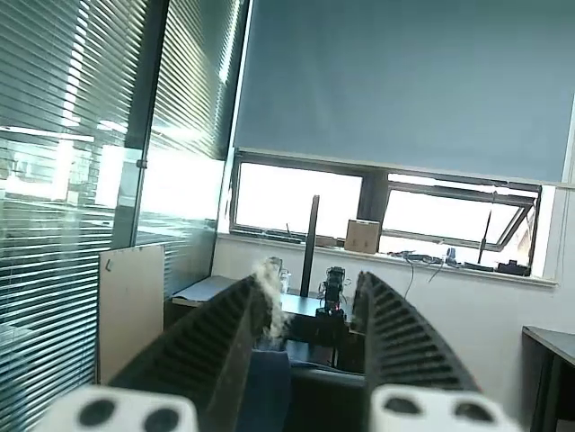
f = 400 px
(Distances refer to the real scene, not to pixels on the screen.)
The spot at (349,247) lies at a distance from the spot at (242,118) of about 3.1ft.
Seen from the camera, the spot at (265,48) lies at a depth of 7.3ft.
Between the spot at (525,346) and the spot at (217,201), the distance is 5.8ft.
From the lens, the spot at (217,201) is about 6.9ft away.
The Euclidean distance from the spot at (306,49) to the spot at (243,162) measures 2.4ft.
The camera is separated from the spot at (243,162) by 7.9ft.
